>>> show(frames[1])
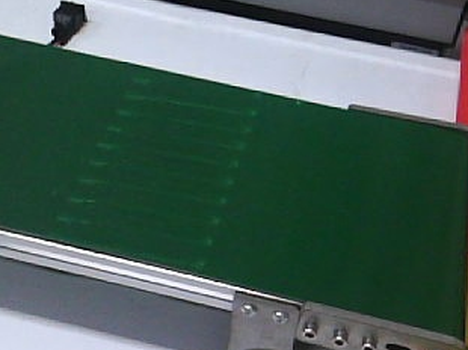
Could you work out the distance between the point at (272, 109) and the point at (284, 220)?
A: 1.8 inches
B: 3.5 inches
B
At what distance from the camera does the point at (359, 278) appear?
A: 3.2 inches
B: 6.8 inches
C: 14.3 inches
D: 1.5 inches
C
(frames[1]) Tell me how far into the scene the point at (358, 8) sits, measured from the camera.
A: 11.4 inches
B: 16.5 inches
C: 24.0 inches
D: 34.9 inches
C
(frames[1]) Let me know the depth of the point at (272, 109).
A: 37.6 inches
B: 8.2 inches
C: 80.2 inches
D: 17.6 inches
D
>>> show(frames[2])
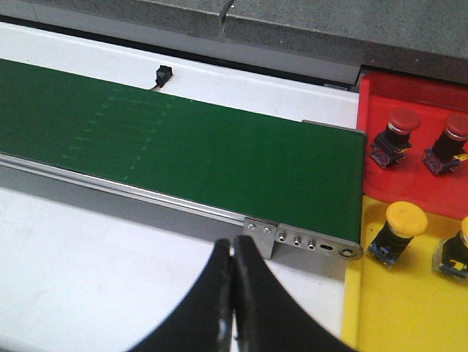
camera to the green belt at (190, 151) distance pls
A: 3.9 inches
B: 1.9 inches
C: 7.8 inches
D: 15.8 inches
D
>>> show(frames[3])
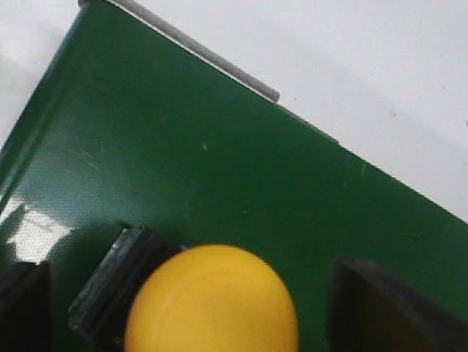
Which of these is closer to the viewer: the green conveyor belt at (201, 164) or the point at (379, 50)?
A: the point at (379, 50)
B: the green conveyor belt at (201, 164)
B
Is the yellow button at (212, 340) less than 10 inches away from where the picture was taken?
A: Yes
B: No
A
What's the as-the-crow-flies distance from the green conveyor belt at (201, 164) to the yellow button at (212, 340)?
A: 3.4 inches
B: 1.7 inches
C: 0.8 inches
A
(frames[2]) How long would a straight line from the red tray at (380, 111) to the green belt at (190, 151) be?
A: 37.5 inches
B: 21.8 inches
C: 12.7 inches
C
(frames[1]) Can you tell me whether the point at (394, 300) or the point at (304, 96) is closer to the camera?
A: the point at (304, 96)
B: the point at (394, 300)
B
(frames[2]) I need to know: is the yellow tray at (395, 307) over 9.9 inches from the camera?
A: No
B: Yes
B
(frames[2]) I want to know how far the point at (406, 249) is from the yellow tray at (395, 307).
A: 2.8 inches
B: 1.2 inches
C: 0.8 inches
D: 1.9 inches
A
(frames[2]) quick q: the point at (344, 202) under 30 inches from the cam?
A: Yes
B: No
A
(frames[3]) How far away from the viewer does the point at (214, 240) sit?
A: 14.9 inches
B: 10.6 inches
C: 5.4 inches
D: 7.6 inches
D
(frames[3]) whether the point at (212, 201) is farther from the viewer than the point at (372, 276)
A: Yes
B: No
A
